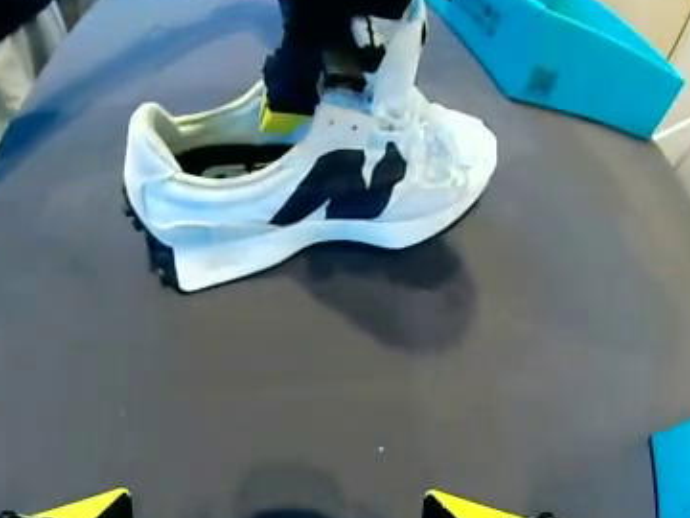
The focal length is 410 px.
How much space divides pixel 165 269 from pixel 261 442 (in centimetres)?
13.5

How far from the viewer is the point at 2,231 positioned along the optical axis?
11.28 inches

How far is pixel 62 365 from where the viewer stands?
0.743ft

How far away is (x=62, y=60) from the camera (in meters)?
0.47

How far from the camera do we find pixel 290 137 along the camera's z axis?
267 mm

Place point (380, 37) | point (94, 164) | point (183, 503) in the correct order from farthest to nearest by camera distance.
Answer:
point (94, 164), point (183, 503), point (380, 37)

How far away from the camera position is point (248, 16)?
540mm

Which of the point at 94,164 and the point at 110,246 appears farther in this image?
the point at 94,164

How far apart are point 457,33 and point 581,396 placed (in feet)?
1.80

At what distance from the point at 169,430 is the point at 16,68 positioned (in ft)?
3.46

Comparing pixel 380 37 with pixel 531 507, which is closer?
pixel 380 37

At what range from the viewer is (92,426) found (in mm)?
207

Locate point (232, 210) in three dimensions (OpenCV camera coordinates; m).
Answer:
(-0.064, -0.030, 0.228)

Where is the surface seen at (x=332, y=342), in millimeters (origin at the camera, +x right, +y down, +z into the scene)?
(-8, 54, 261)

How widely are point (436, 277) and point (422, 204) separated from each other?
55 millimetres

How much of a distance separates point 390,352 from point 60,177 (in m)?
0.35

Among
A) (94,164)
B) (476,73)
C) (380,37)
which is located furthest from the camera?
(476,73)

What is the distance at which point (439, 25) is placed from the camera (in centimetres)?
58.1

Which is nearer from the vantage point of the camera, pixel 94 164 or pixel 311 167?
pixel 311 167

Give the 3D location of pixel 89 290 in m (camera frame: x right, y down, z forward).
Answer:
(-0.191, 0.016, 0.261)

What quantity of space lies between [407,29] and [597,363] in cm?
27.5

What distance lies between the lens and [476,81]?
48.0 centimetres

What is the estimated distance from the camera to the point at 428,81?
45.9 centimetres
